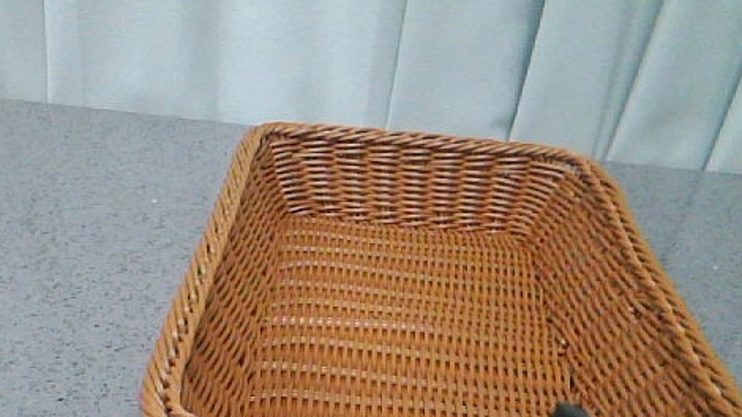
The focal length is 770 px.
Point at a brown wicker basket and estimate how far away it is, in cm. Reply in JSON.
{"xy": [395, 297], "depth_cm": 46.8}
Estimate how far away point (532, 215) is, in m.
0.535
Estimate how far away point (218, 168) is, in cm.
63.7
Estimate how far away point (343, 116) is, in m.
0.720
